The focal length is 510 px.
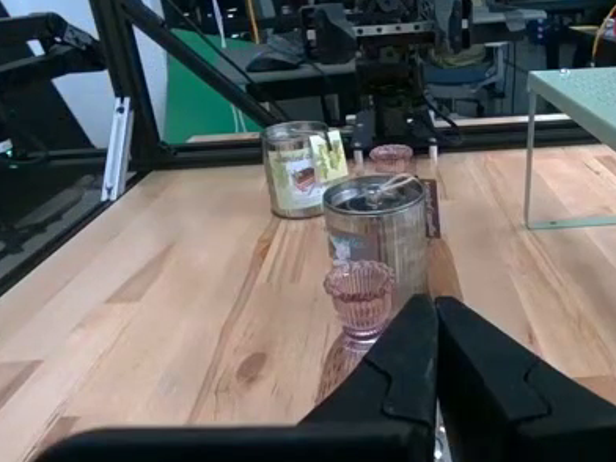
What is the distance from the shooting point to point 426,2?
1.822 feet

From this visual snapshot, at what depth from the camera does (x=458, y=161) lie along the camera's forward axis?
0.686m

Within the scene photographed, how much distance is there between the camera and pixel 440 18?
505mm

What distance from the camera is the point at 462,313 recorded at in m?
0.091

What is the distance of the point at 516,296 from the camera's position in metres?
0.383

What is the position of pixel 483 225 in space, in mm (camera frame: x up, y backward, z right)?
(6, -500, 179)

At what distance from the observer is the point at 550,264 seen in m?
0.414

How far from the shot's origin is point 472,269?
42.9 cm

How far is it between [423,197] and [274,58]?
892 mm

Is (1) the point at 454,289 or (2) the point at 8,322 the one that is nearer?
(1) the point at 454,289

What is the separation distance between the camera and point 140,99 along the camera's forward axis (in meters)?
0.758

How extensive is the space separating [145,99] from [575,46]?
125.10 inches

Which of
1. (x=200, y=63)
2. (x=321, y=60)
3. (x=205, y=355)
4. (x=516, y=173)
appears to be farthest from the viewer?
(x=200, y=63)

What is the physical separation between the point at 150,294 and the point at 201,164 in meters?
0.357

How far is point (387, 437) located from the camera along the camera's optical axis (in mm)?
34

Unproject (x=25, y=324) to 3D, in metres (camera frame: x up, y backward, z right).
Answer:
(-0.075, -0.453, -0.224)

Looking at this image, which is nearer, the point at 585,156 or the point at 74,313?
the point at 74,313

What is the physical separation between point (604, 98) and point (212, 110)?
7.789 feet

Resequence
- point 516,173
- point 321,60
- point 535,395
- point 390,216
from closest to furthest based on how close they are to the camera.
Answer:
point 535,395, point 390,216, point 321,60, point 516,173

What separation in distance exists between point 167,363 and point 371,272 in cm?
17.9

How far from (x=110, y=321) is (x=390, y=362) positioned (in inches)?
15.99

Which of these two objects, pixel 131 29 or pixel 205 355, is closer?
pixel 205 355

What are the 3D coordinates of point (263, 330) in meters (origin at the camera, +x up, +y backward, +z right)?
(-0.075, -0.395, -0.032)
